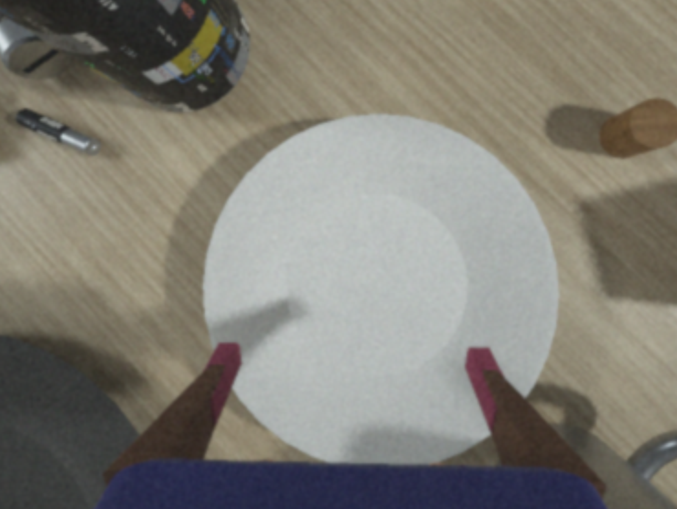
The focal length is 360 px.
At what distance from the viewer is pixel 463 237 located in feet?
0.597

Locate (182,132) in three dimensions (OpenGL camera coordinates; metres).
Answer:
(-0.086, 0.068, -0.198)

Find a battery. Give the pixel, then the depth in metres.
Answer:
[59,132], 0.193 metres

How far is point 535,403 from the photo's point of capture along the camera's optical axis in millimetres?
189

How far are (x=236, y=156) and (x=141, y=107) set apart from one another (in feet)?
0.202

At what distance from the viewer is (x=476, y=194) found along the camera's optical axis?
17.3cm

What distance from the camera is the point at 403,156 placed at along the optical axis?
175mm

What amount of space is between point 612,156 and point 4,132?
33.3 cm

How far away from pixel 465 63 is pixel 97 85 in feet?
0.671

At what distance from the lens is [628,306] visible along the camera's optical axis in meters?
0.183

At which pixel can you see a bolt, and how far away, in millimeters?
(26, 52), 178 millimeters

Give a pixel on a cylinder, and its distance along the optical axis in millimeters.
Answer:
[641,129], 157 millimeters

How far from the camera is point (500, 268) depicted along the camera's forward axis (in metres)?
0.176

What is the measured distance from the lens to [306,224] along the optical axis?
0.624 ft

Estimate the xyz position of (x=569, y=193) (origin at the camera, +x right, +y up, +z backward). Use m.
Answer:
(0.121, 0.032, -0.182)

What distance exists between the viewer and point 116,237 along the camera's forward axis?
0.669 feet

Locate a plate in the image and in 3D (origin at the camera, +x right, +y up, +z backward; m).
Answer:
[379,288], at (0.022, -0.016, -0.189)
